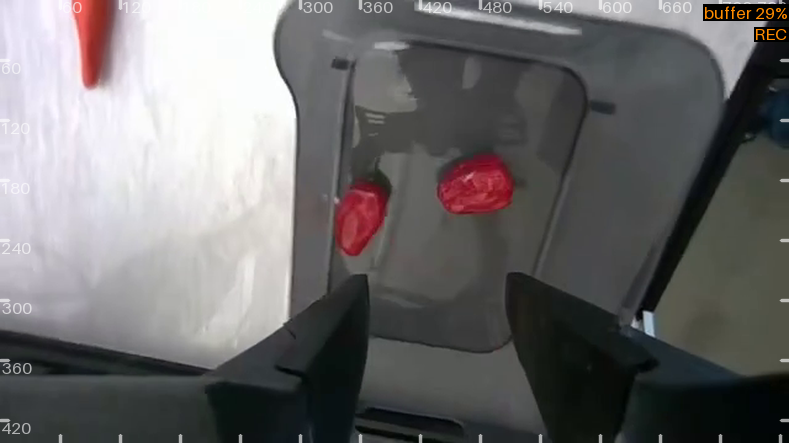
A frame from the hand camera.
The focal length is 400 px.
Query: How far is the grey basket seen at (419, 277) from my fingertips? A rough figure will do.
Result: About 5 in.
